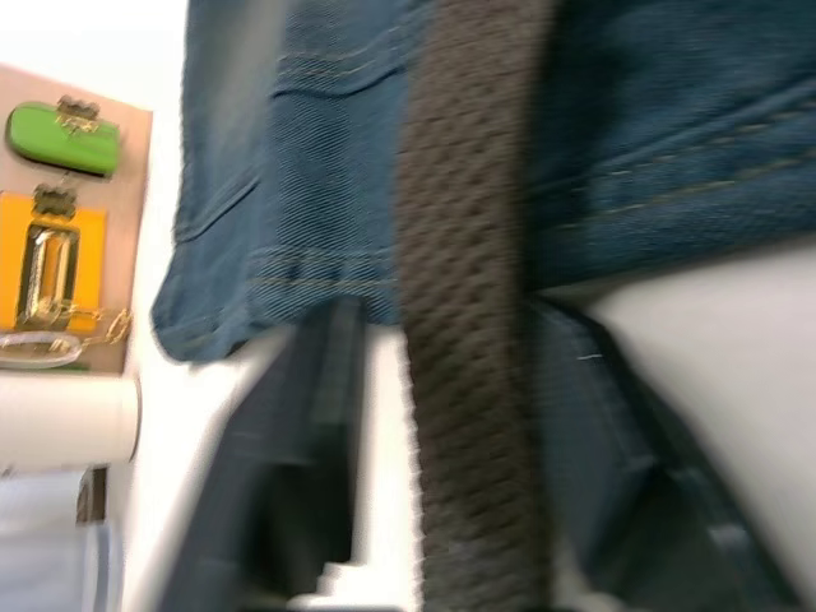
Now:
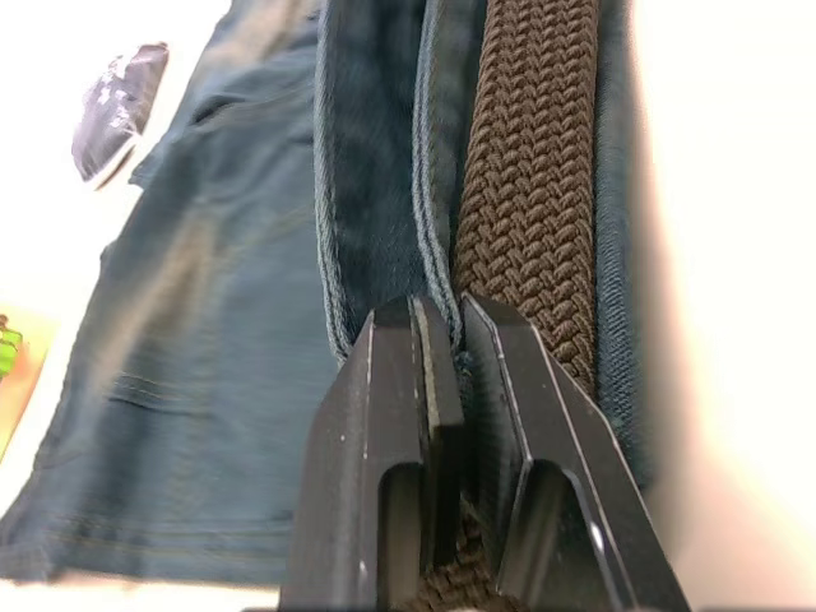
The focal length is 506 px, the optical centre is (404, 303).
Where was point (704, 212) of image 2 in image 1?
out of view
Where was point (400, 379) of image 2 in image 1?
moved
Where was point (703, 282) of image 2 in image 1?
out of view
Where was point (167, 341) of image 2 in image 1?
[271, 56]
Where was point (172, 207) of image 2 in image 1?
out of view
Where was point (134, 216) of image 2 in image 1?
out of view
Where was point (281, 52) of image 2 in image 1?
out of view
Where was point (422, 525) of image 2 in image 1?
on the gripper
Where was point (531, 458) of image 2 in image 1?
on the gripper
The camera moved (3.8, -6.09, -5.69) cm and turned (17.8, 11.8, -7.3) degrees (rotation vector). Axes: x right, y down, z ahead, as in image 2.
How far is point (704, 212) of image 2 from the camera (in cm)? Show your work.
Same point in image 1: out of view, so can't triangulate
Estimated depth ~ 12.8 cm
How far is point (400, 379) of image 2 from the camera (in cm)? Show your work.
Same point in image 1: it moved, so can't triangulate
Estimated depth ~ 6.5 cm
